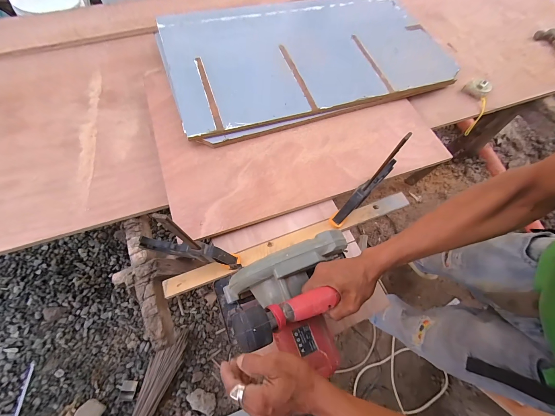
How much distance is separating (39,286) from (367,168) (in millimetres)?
1310

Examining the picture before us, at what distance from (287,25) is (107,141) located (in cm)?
71.6

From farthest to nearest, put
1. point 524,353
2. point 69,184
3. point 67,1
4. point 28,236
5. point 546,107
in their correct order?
point 67,1, point 546,107, point 69,184, point 28,236, point 524,353

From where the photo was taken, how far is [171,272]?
1.979ft

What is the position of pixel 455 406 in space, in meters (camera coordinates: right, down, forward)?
(0.697, 0.781, 0.963)

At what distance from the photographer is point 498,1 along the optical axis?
3.022 feet

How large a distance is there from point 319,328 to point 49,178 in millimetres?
738

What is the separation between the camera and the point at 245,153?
2.077ft

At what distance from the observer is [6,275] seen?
975 millimetres

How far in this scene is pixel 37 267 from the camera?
1.013 meters

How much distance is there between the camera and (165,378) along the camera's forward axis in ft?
2.905

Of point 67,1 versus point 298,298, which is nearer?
point 298,298

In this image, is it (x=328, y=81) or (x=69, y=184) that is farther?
(x=328, y=81)

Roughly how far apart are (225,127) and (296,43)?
1.920 feet

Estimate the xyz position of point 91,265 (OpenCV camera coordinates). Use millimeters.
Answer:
(-809, 251, 1068)

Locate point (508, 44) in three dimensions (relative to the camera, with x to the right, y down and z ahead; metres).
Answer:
(0.796, -0.565, 0.846)

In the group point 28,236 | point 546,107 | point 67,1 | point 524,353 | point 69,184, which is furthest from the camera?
point 67,1

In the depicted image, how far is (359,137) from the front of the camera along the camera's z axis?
0.685 meters

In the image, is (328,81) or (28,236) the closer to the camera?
(28,236)

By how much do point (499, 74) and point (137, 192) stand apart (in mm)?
1183

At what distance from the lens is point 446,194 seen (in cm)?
131.8

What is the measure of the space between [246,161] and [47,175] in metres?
0.507

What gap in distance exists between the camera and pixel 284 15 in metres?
0.837
